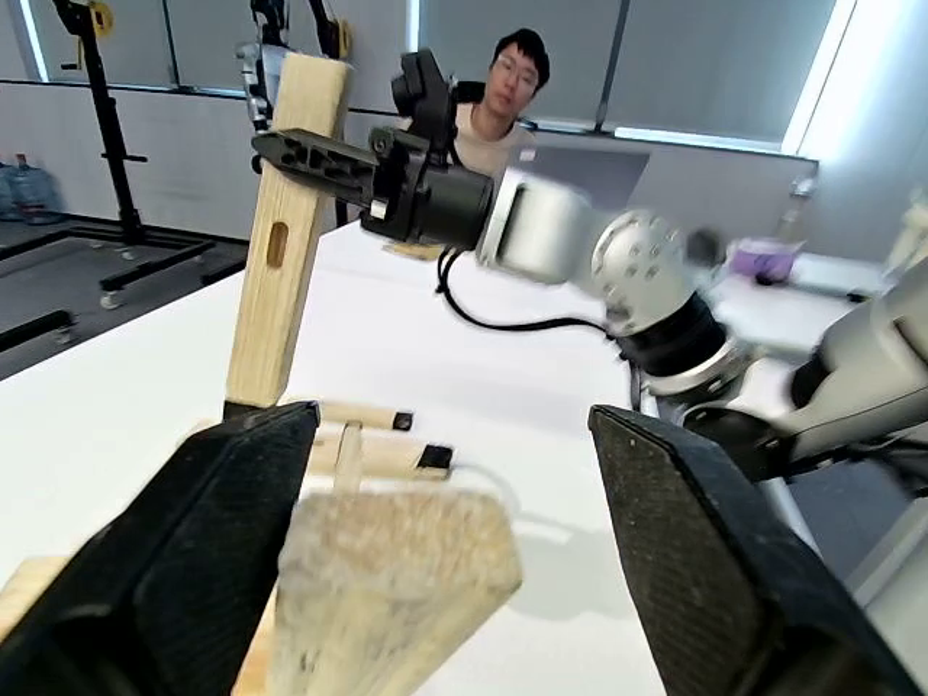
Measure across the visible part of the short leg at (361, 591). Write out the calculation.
Real span ≈ 3.9 cm
Opposite edges: (279, 591), (514, 591)
Apparent span = 514 - 279 = 235 px
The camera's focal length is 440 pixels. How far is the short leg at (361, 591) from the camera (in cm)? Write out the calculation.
Depth = focal length * real span / apparent span = 440 * 3.9 / 235 = 7.3 cm
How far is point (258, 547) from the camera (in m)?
0.073
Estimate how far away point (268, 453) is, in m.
0.076
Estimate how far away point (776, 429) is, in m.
0.274
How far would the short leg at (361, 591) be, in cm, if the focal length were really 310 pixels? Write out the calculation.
Depth = focal length * real span / apparent span = 310 * 3.9 / 235 = 5.1 cm
